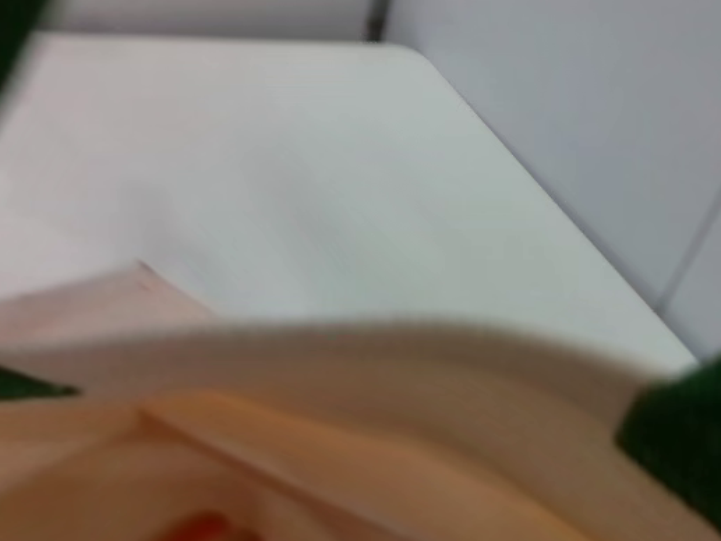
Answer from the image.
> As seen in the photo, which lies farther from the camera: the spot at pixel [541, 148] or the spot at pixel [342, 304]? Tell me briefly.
The spot at pixel [541, 148] lies farther out.
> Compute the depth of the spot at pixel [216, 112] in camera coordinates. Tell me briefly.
The spot at pixel [216, 112] sits about 53.1 centimetres away.
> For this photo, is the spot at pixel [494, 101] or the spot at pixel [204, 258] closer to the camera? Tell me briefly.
Closer: the spot at pixel [204, 258]
